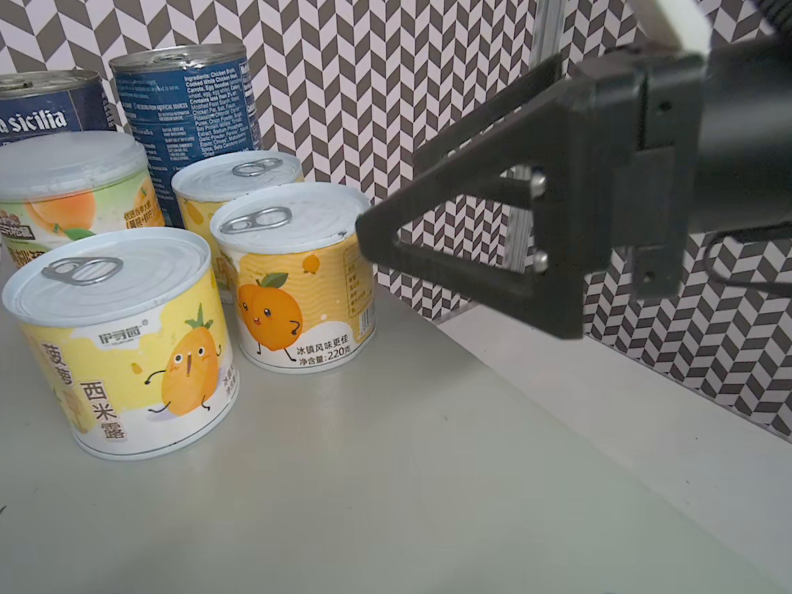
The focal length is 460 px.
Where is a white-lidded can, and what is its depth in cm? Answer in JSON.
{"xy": [298, 268], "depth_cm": 19.6}
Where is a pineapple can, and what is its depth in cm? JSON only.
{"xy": [118, 305], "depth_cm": 16.2}
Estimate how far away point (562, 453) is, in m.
0.180
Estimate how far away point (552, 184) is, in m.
0.131
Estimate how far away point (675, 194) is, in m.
0.128
